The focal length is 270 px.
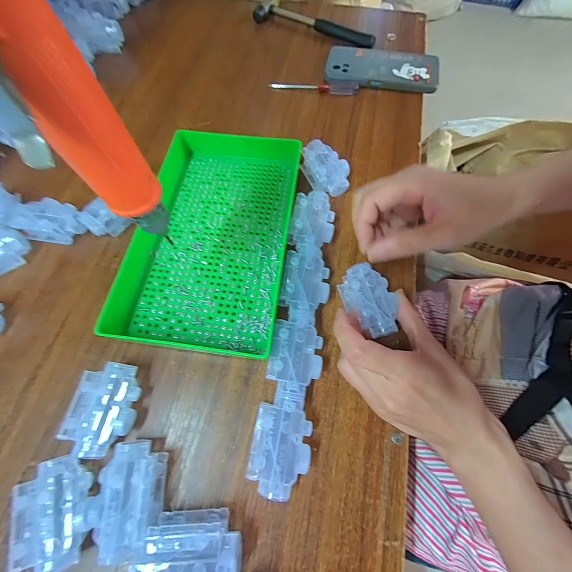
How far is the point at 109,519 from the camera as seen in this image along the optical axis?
18.4 cm

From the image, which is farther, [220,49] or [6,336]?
[220,49]

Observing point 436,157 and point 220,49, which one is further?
point 436,157

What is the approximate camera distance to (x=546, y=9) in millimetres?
1432

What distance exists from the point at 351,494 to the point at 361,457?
0.088 feet

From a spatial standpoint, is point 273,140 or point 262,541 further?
point 273,140

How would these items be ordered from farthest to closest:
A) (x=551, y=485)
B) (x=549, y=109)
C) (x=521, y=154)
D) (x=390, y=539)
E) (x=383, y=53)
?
1. (x=549, y=109)
2. (x=521, y=154)
3. (x=383, y=53)
4. (x=551, y=485)
5. (x=390, y=539)

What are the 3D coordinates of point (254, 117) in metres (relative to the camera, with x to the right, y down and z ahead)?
(-0.046, -0.242, 0.383)

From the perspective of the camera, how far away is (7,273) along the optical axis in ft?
0.92

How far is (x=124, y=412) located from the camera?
0.22m

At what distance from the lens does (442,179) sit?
0.666 feet

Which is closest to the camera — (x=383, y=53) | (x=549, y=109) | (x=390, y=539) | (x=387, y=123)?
(x=390, y=539)

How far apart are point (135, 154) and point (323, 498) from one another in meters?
0.27

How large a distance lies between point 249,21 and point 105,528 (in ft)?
2.20

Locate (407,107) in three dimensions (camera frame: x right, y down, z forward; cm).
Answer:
(17.3, -25.4, 38.0)

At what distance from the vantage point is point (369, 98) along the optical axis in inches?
15.17

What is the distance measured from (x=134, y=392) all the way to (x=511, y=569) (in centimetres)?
30.8

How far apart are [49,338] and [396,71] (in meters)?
0.55

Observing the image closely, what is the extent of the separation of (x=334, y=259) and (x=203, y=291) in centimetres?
14.1

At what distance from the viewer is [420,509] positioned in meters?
0.30

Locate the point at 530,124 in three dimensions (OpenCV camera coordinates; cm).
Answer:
(43.7, -28.9, 47.7)

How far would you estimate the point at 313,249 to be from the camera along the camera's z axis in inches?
10.51

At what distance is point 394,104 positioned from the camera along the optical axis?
0.38 meters
